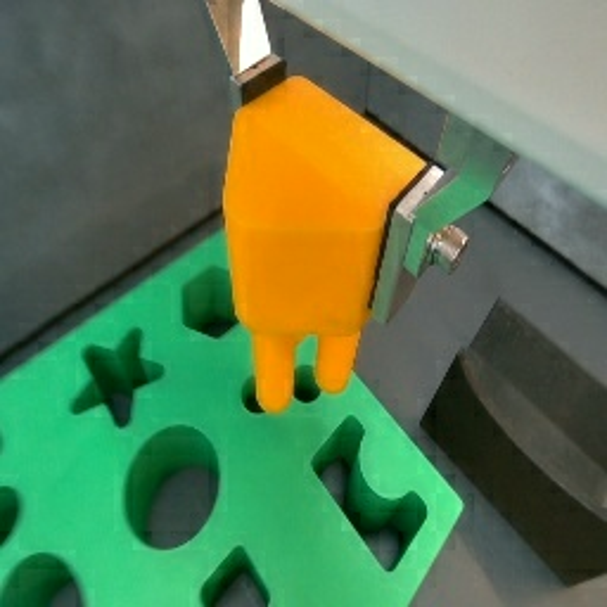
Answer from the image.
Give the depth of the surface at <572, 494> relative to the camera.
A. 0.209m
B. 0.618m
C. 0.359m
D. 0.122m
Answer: A
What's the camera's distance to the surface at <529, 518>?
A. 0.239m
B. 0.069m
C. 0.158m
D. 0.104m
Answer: A
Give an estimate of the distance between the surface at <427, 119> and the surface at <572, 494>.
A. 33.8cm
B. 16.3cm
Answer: A
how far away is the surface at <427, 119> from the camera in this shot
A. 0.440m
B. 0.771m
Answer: A
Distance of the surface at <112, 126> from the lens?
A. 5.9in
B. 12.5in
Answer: B
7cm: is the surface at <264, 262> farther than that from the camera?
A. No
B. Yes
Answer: B
